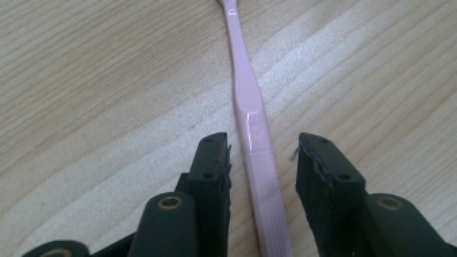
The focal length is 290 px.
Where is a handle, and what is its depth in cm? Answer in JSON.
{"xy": [256, 142], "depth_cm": 13.2}
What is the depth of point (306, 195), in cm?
9.8
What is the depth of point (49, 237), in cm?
11.9
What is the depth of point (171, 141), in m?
0.129
